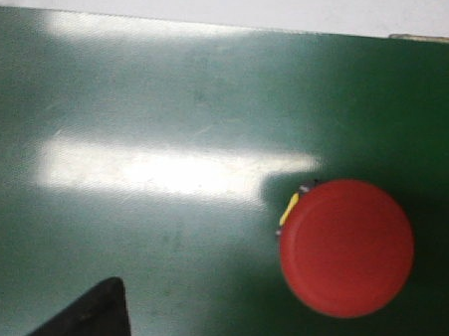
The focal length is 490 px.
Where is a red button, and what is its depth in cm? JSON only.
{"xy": [346, 244], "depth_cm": 14.5}
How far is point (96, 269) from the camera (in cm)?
21.2
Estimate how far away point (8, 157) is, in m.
0.215
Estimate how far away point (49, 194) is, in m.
0.214
